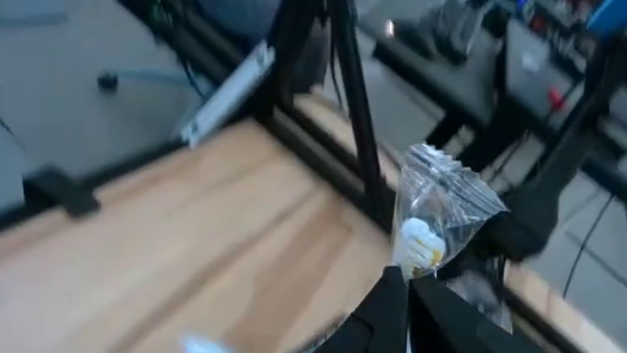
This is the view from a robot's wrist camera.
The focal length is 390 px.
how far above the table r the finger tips 28.5 centimetres.
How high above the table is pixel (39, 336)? 0.0 centimetres.
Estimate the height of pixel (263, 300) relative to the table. 0.0 centimetres.
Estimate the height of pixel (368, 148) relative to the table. 8.8 centimetres.
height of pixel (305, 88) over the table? 1.7 centimetres.
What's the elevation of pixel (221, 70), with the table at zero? 2.1 centimetres.
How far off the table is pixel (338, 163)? 1.6 centimetres.
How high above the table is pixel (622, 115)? 32.6 centimetres.
